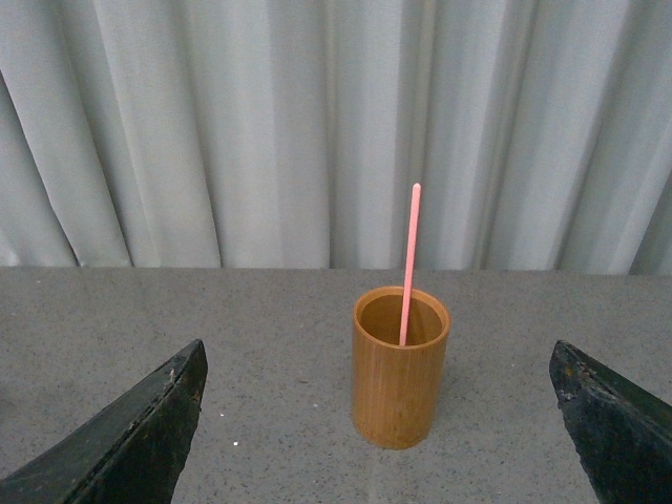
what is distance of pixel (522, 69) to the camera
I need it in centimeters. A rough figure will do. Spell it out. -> Fifty-six centimetres
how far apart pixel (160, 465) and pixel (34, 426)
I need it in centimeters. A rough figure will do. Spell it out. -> Forty-five centimetres
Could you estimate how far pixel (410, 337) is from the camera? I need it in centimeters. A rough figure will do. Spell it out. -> Forty centimetres
